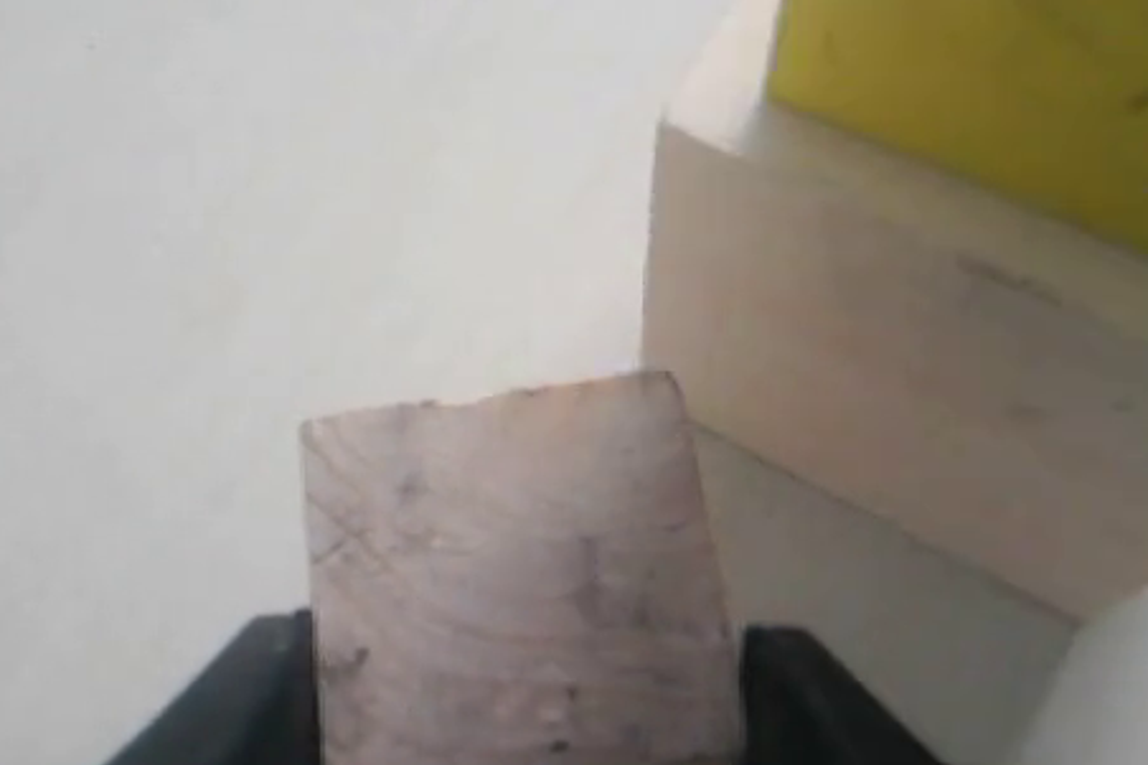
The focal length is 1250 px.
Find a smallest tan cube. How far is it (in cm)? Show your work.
Location: (524, 641)
Opposite edges: (316, 628), (719, 575)
Size in the image = √((719 - 316)² + (628 - 575)²) = 406 px
Physical size ≈ 3.7 cm
Depth = focal length · physical size / size in the image = 1250 · 3.7 / 406 = 11.4 cm
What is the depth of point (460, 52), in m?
0.241
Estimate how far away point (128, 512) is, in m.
0.209
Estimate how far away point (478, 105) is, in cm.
23.6
